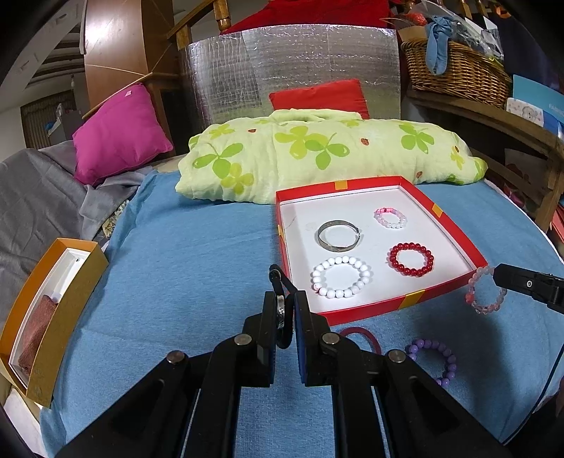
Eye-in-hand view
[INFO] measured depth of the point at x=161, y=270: 31 centimeters
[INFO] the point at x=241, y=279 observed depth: 28 centimeters
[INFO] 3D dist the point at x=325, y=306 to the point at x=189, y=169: 38 centimeters
